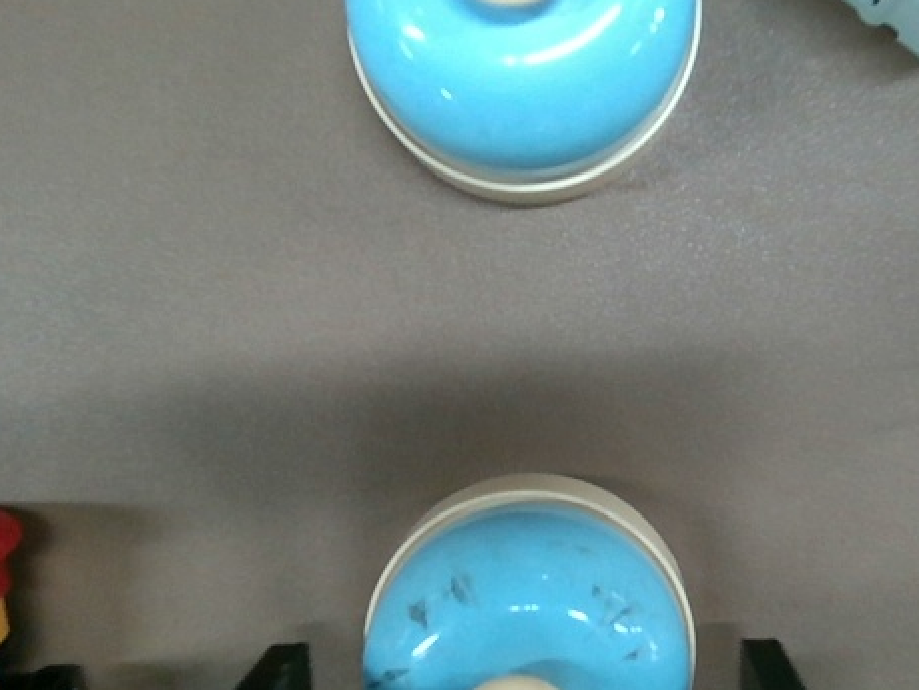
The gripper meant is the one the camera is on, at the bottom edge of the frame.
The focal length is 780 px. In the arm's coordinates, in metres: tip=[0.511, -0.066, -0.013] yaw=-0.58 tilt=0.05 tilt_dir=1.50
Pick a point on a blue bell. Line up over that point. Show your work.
Blue bell: pixel (526, 684)
Spot straight below the gripper: (525, 660)
Gap right in the image: about 0.005 m
Gap up in the image: about 0.016 m, after correcting for the viewing angle (in raw pixels, the point is below the landing spot)
Image right, in the arm's axes = (cos(yaw), sin(yaw)) = (cos(-0.58), sin(-0.58)) = (0.836, -0.548)
Image up, in the arm's axes = (-sin(yaw), cos(yaw)) = (0.548, 0.836)
Move = gap right * image right + gap up * image up = 0.005 * (0.836, -0.548) + 0.016 * (0.548, 0.836) = (0.013, 0.011) m
New position = tip + move = (0.511, -0.066) + (0.013, 0.011) = (0.524, -0.055) m
Length of the move = sqrt(0.013^2 + 0.011^2) = 0.017 m
Lined up before moving (within 0.02 m)? 0.017 < 0.02, so yes
